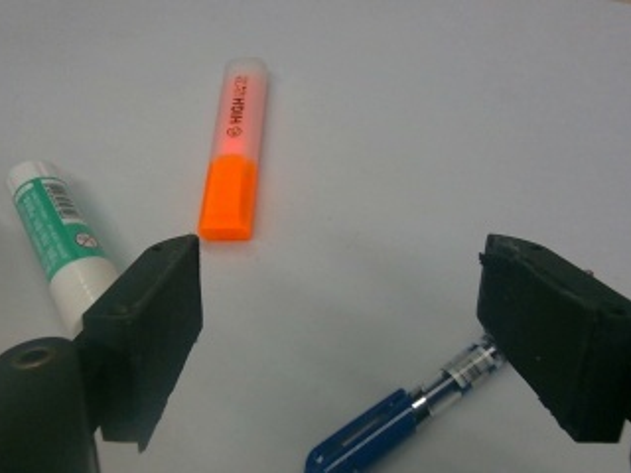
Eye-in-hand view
Prompt: To crop this photo so the pen at [383, 426] is cut out but the orange highlighter at [227, 211] stays in, which side should be trimmed: right or left?
Response: right

Prompt: Is this statement false or true: the orange highlighter at [227, 211] is not to the right of the glue stick at [79, 270]?
Response: false

Prompt: The glue stick at [79, 270] is not as close as the pen at [383, 426] to which side edge of the photo, right or left?
Response: right

Prompt: Treating the picture as a map oriented with north at the top, which is further south: the pen at [383, 426] or the glue stick at [79, 270]?
Response: the pen

